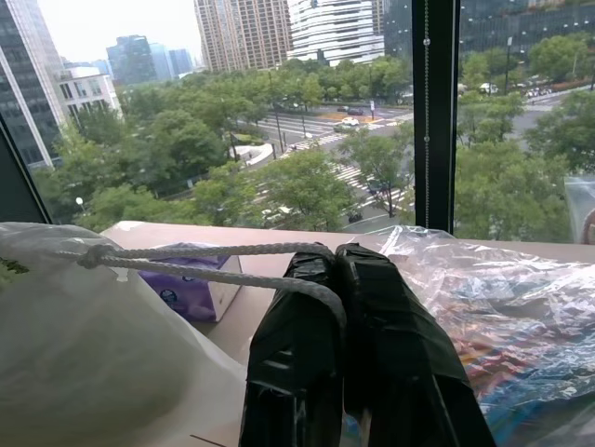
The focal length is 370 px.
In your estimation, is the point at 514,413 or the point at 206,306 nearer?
the point at 514,413

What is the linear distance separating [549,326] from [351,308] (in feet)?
0.86

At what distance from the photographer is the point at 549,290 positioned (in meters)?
0.28

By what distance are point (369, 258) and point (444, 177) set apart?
0.69 m

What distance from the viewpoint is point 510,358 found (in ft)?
0.80

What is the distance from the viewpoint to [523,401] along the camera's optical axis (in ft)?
0.72

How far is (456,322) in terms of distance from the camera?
27.4 centimetres

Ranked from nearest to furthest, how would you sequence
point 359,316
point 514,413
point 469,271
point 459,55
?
point 359,316
point 514,413
point 469,271
point 459,55

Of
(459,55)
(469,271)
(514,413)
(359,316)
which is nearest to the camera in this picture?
(359,316)

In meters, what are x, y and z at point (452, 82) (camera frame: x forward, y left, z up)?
(0.606, -0.269, 0.238)

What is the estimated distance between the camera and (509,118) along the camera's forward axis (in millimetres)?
732

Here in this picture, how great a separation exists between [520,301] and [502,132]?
592 millimetres

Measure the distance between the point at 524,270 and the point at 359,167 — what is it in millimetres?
622

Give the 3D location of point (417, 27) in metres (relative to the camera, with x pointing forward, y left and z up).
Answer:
(0.573, -0.200, 0.313)

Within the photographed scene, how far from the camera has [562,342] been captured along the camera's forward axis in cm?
24.5

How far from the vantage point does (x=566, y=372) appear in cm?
22.9

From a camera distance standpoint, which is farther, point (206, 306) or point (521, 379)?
point (206, 306)

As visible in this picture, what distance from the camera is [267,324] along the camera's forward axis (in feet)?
0.21

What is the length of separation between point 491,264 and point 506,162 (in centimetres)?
57.3

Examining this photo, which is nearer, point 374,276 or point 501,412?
point 374,276

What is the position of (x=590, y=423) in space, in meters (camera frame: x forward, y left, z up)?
(0.208, -0.171, -0.113)

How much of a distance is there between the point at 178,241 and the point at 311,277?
66.2cm

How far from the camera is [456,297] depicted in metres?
0.29
